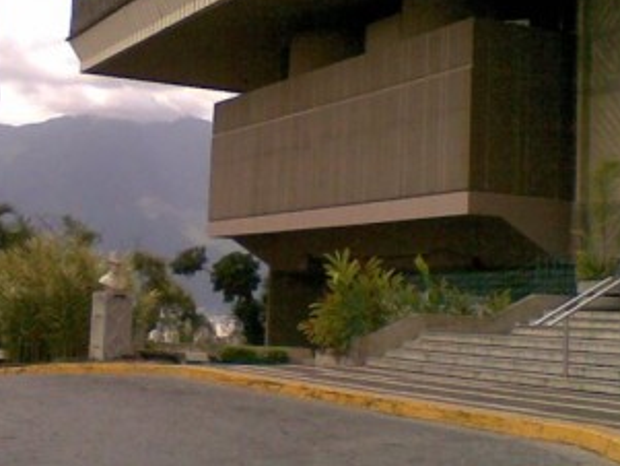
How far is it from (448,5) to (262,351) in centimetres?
902

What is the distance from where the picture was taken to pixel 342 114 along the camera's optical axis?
31418mm

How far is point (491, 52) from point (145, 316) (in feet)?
30.3

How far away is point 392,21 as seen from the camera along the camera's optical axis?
31506mm

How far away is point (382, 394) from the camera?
50.5 ft

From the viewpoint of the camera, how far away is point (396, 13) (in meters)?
31.8

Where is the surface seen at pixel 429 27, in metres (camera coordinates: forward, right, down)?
(29.34, 2.79, -4.79)

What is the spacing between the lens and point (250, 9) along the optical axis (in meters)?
32.9

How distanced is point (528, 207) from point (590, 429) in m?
15.8

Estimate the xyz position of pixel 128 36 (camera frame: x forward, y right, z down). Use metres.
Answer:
(37.31, -5.46, -5.93)

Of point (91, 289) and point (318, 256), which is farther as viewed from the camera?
point (318, 256)

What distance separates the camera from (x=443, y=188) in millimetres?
27034

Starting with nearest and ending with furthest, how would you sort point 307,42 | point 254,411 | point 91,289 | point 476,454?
point 476,454 < point 254,411 < point 91,289 < point 307,42

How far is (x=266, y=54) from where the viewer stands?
127 ft

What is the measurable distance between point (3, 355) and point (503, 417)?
51.2ft

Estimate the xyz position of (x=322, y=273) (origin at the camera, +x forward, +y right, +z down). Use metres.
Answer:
(37.91, 0.36, 1.19)

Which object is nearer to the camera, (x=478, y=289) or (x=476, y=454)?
(x=476, y=454)

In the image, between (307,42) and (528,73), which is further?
(307,42)

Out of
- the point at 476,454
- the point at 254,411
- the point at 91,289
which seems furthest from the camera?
the point at 91,289

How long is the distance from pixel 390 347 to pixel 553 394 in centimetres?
619

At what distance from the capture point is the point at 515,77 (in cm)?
2694

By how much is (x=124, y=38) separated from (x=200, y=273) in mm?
17410

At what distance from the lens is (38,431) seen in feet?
38.8
